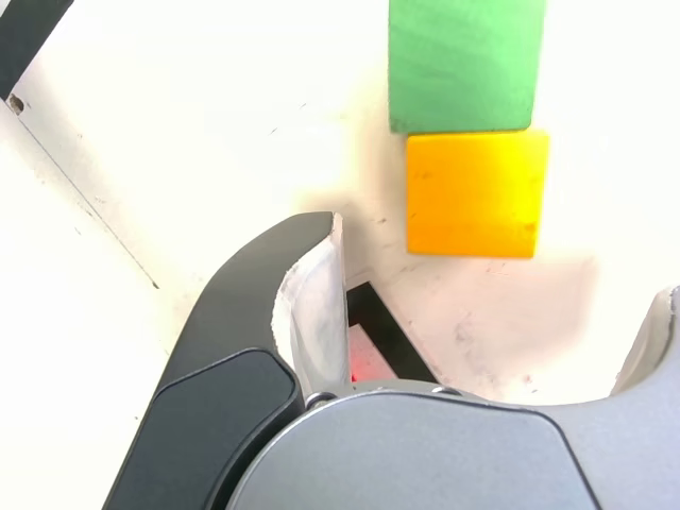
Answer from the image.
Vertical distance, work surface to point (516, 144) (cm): 4
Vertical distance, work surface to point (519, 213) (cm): 4
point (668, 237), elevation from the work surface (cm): 0
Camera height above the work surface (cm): 17
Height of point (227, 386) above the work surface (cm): 12
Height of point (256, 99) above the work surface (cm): 0
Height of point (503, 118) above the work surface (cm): 4
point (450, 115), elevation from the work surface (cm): 4
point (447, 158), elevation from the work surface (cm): 4
